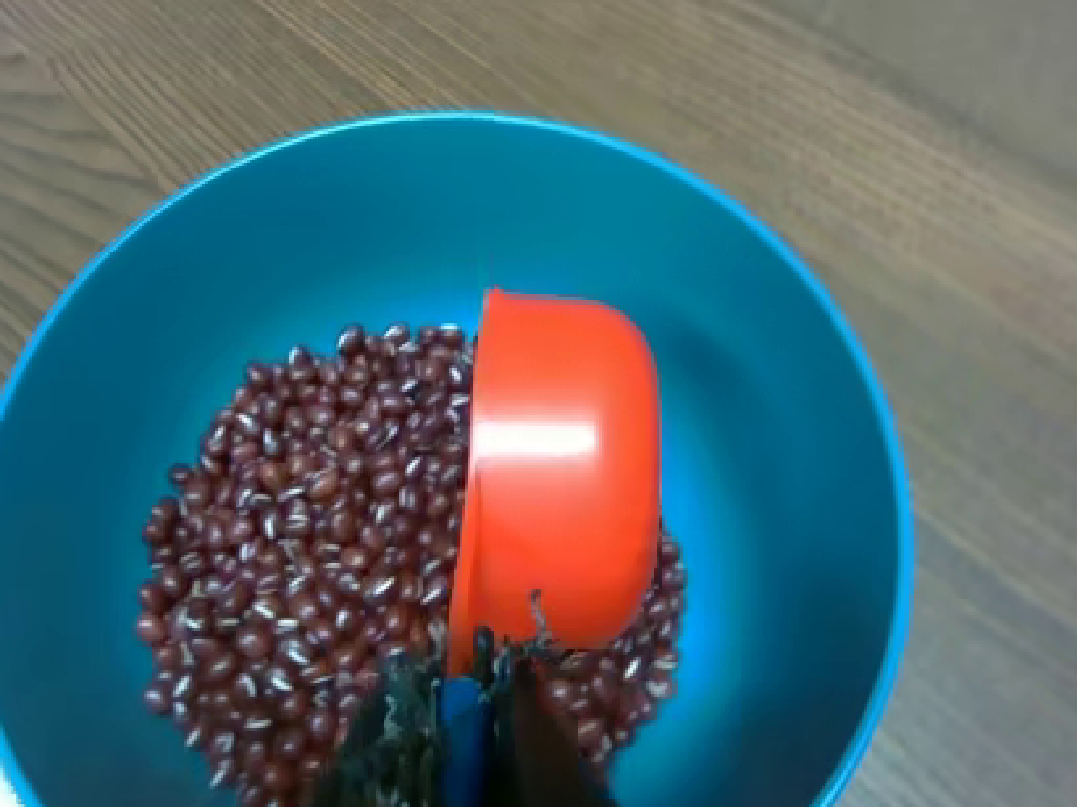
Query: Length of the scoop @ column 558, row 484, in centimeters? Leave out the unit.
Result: 5.3
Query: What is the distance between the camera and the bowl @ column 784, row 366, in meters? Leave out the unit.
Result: 0.180
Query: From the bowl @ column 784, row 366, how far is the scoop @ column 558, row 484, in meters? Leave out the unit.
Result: 0.079
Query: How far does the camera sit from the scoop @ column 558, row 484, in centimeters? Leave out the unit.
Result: 12.3
